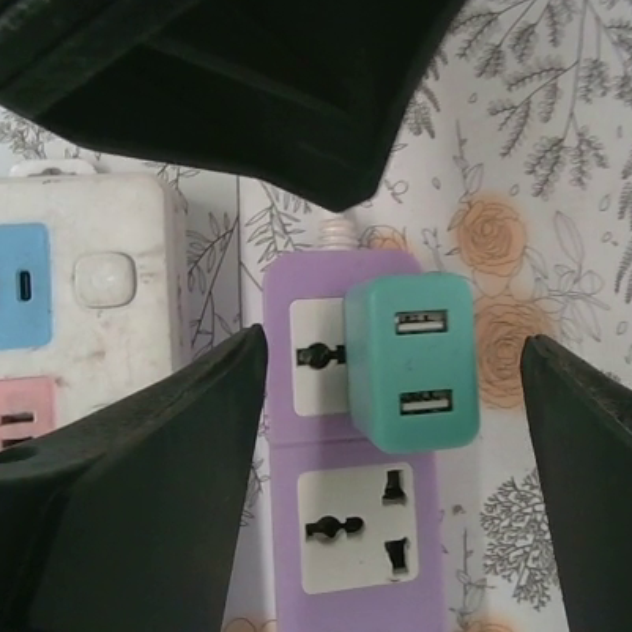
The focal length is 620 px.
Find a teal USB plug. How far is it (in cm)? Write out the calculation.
Location: (408, 323)
Opposite edges: (405, 276), (417, 450)
Apparent size = sqrt((417 - 405)^2 + (450 - 276)^2) = 174 px
Real size ≈ 3.9 cm
Distance = focal length * real size / apparent size = 620 * 3.9 / 174 = 13.9 cm
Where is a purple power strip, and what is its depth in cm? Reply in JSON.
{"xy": [402, 615], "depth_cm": 17.7}
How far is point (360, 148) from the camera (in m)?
0.122
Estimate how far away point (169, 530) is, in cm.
8.8
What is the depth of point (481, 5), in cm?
23.7
